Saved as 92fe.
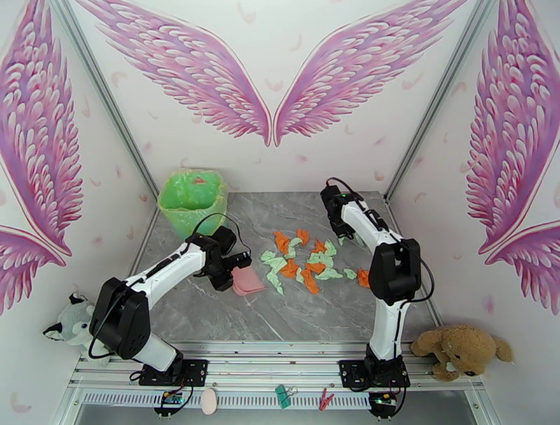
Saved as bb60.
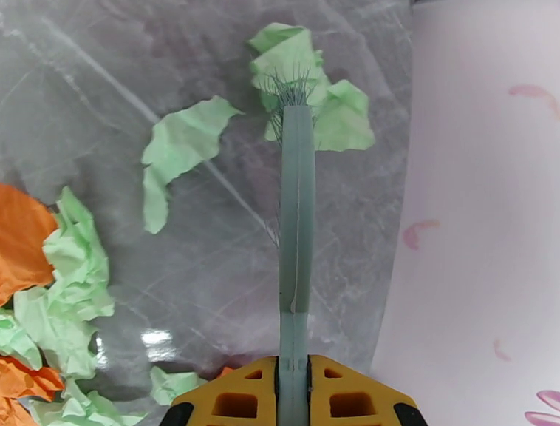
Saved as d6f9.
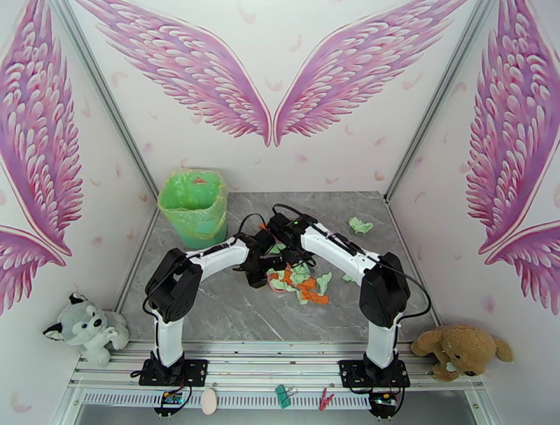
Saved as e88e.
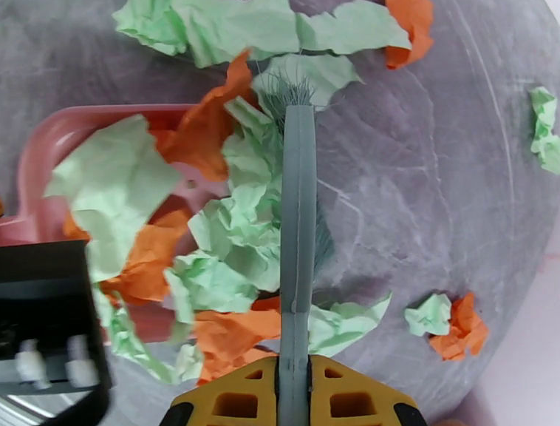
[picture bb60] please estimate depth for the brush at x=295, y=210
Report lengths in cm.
8.5 cm.
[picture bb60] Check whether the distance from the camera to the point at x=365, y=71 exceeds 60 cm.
Nope.
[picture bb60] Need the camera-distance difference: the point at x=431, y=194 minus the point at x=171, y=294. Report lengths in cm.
16.2 cm.
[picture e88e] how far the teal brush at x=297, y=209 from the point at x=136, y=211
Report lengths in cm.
10.2 cm.
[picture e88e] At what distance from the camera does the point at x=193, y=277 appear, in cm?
17.4 cm.
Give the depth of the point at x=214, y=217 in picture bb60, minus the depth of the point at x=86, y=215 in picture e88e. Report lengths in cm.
6.6 cm.
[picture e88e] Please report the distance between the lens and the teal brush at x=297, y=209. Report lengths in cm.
8.1 cm.
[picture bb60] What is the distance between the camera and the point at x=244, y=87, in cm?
20.2 cm.
